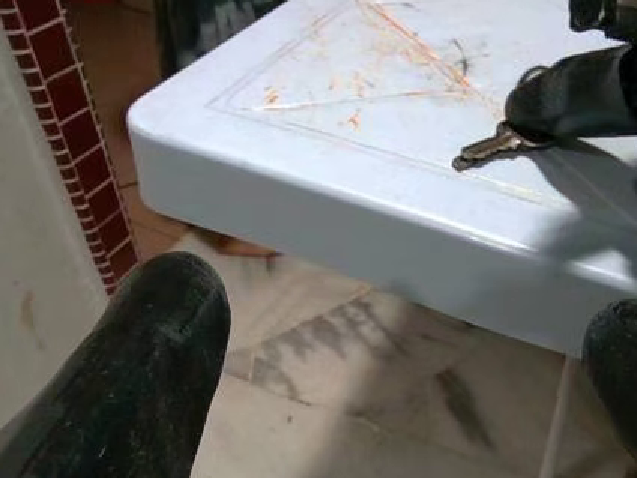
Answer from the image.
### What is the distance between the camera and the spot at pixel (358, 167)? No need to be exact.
0.23 metres.

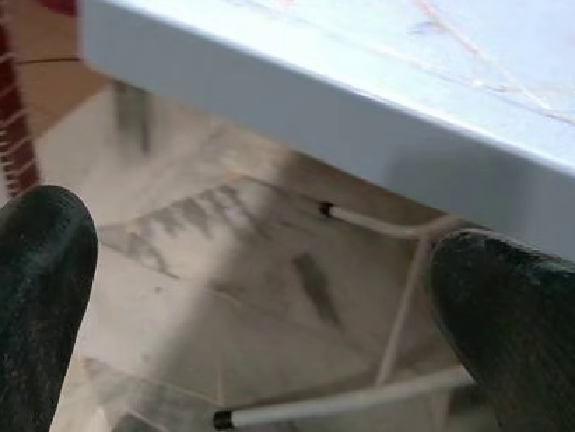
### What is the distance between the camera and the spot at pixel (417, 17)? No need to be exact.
0.27 metres.

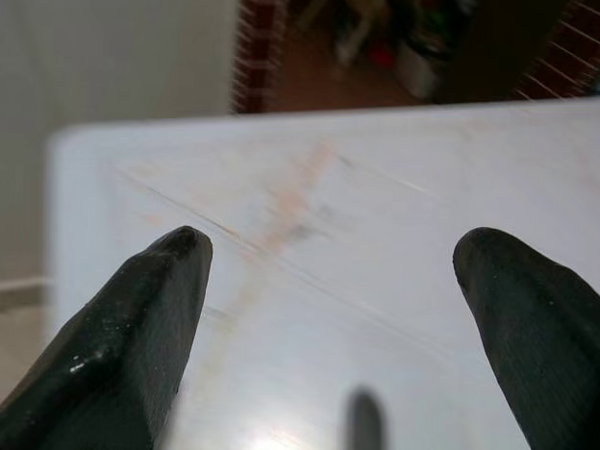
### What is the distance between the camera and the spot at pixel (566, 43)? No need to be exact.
0.99 metres.

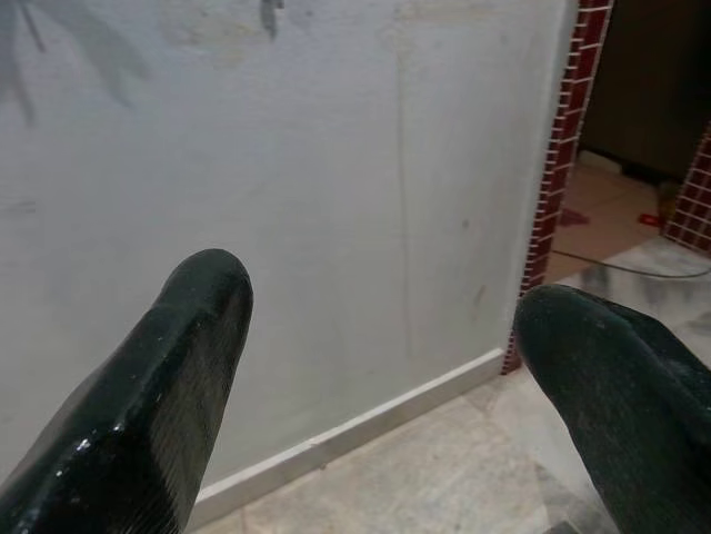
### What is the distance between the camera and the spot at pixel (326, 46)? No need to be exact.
0.53 metres.

